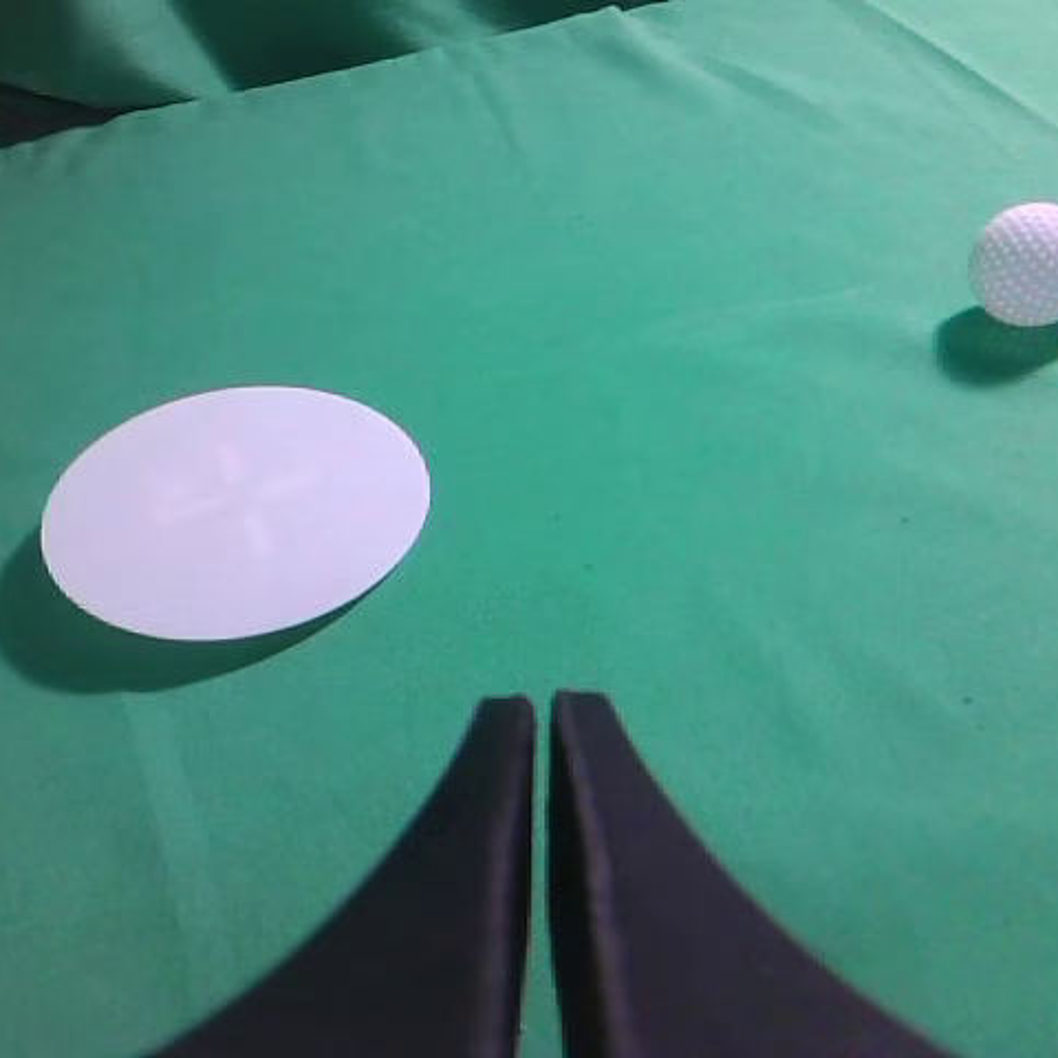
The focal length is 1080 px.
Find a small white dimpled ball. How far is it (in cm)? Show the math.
Location: (1039, 258)
Endpoints: (1035, 203), (1035, 325)
Size in the image = 325 - 203 = 122 px
Real size ≈ 3.8 cm
Distance = focal length * real size / size in the image = 1080 * 3.8 / 122 = 33.6 cm
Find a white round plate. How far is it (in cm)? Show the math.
Location: (234, 512)
Endpoints: (45, 555), (426, 470)
Size in the image = sqrt((426 - 45)^2 + (555 - 470)^2) = 390 px
Real size ≈ 11.6 cm
Distance = focal length * real size / size in the image = 1080 * 11.6 / 390 = 32.1 cm
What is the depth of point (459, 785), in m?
0.095
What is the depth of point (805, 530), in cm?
30.7
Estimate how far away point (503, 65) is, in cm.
62.5
